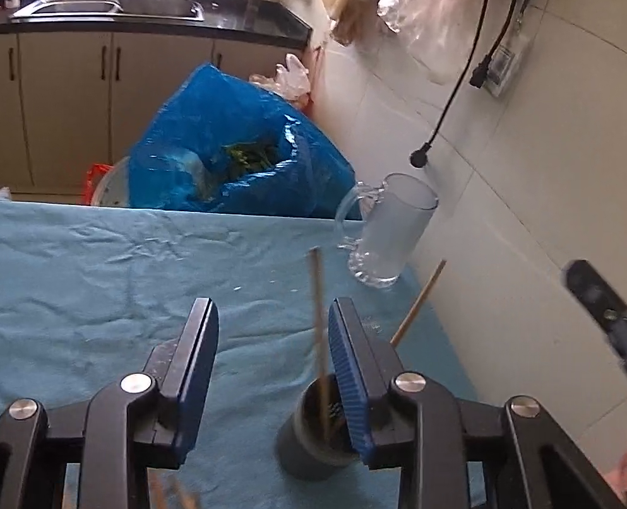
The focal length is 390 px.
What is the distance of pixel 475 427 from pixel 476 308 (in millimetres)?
610

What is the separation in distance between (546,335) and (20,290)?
2.306ft

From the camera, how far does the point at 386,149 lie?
0.873 m

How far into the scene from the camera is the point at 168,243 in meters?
0.503

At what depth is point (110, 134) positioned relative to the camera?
1298 mm

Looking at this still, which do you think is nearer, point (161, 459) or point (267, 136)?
point (161, 459)

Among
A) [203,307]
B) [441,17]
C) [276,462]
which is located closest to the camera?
[203,307]

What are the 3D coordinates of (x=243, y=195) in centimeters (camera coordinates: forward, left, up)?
(62.6, 11.5, 9.7)

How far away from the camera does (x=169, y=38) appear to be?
1120 mm

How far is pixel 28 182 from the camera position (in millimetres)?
1317

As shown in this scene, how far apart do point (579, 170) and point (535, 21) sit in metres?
0.240

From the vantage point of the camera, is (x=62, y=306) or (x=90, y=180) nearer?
(x=62, y=306)

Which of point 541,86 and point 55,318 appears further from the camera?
point 541,86

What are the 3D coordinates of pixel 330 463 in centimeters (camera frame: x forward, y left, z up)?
(28.2, -1.7, -17.1)

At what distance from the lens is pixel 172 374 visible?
88 mm

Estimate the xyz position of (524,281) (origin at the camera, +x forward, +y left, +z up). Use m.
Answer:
(0.530, -0.323, -0.049)

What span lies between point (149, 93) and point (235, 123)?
0.712m

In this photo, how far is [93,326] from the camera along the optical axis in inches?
14.90

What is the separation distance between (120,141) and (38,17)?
608 millimetres

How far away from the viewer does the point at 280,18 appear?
4.826ft

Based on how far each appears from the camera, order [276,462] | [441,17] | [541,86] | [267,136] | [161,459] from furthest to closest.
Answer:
[267,136]
[441,17]
[541,86]
[276,462]
[161,459]

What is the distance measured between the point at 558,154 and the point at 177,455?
0.570 meters

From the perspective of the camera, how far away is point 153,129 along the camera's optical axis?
64.8 cm
